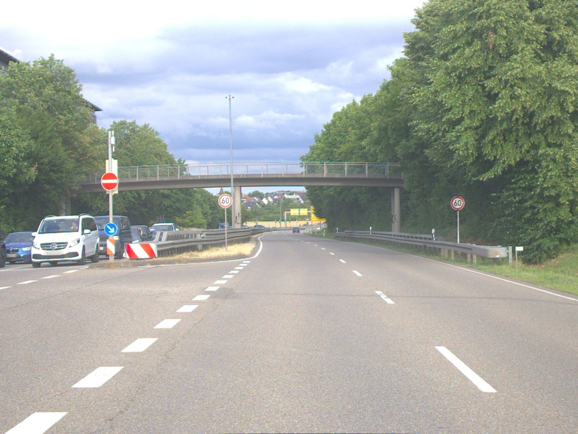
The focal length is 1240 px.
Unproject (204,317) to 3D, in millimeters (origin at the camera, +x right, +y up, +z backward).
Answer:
(-1322, -1563, -19399)

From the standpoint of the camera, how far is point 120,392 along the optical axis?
36.4 feet

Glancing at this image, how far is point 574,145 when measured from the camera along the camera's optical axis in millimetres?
44488

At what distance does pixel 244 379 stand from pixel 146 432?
2.93 metres

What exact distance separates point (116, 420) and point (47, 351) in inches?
209

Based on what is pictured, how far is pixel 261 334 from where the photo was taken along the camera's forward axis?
16.6 meters

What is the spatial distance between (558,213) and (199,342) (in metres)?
31.9

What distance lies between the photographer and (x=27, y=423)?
9.37 m

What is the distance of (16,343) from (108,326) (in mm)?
2500

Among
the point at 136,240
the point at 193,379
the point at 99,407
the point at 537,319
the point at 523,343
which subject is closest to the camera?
the point at 99,407

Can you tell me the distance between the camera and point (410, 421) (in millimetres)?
9552

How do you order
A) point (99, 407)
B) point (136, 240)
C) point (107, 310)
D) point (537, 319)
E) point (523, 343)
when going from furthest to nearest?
point (136, 240), point (107, 310), point (537, 319), point (523, 343), point (99, 407)

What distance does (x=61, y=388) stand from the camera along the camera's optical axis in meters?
11.3

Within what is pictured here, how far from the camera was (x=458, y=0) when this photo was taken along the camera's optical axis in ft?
152

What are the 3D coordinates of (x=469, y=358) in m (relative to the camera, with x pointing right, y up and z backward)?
(2.03, -1.58, -13.91)

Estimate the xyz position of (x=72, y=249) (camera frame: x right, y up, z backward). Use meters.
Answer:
(-7.88, -1.19, -45.23)

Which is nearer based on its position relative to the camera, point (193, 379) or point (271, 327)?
point (193, 379)

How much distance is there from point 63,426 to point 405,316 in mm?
11181

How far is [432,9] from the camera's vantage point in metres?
53.0

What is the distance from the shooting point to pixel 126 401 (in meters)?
10.7

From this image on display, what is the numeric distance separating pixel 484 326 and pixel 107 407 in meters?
8.95

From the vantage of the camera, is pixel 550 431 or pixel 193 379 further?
pixel 193 379

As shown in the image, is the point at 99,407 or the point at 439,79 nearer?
the point at 99,407
